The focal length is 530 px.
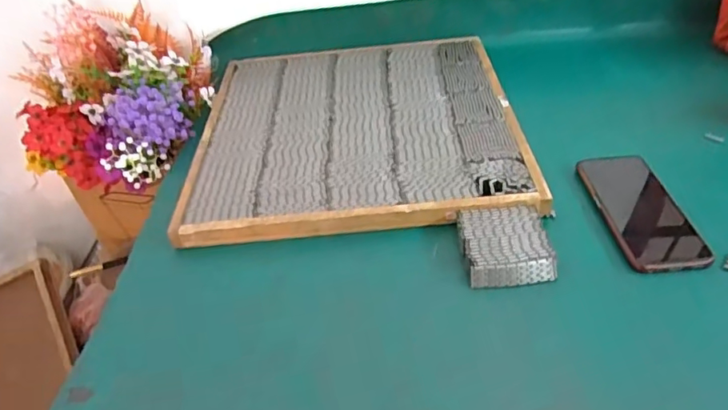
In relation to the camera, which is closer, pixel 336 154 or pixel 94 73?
pixel 336 154

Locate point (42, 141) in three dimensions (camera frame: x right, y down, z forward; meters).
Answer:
(-0.456, -0.090, 0.747)

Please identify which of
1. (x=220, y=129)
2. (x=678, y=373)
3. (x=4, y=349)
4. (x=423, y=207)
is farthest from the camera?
(x=4, y=349)

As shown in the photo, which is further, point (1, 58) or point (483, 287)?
point (1, 58)

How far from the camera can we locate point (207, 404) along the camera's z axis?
1.480 ft

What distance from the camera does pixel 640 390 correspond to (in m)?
0.434

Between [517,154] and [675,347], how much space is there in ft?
0.810

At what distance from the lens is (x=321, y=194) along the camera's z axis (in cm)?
57.3

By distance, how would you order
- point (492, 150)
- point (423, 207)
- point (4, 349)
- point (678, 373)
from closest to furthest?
point (678, 373), point (423, 207), point (492, 150), point (4, 349)

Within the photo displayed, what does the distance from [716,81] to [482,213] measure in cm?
42.8

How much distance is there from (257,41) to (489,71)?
0.369m

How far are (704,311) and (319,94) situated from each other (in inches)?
20.30

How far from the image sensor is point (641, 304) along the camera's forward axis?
1.550 ft

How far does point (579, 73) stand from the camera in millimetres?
796

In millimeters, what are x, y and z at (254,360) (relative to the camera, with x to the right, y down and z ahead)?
(-100, 142, 481)

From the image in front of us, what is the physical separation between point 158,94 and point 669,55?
29.28 inches

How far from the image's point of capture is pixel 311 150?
2.097ft

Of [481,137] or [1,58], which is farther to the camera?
[1,58]

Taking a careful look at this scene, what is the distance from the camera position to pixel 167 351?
0.480 meters

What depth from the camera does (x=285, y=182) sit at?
1.955 ft

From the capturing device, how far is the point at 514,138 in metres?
0.616

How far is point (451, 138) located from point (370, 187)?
12.6 centimetres

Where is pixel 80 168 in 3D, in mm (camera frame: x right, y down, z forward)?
(-413, -53, 767)
